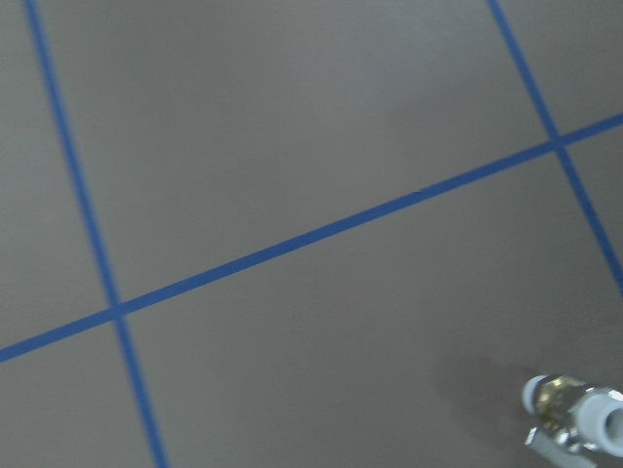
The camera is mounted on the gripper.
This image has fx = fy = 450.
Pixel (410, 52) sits 14.6 inches from the camera.
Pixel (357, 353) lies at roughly 13.5 inches from the camera.
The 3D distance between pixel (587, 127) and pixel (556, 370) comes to 7.9 inches.
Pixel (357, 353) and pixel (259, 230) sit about 4.7 inches from each other.
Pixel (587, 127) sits 14.8 inches from the camera.
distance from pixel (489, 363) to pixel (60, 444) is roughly 12.6 inches
